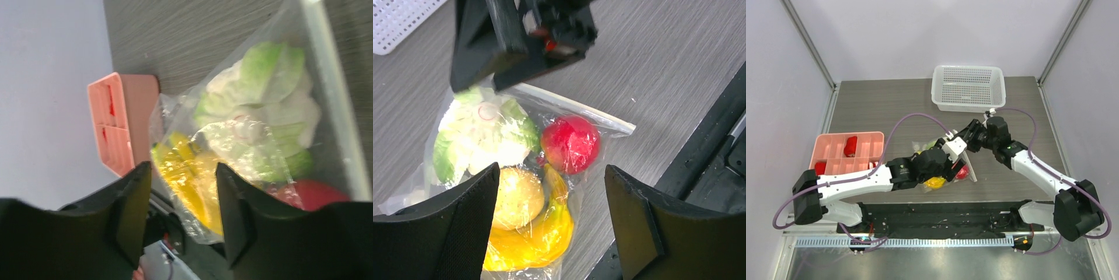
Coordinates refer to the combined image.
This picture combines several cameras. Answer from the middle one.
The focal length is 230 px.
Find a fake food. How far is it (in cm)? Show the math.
Pixel: (570, 144)
Opposite edges: (551, 124), (591, 164)
Size in the image = √((591 - 551)² + (164 - 124)²) = 57 px
Physical size ≈ 6.8 cm
Distance = focal length · physical size / size in the image = 230 · 6.8 / 57 = 27.4 cm
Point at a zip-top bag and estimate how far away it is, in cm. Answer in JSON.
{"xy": [513, 175], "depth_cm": 24.8}
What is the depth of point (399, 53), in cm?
38.5
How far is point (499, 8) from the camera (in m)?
0.120
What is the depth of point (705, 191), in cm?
30.8
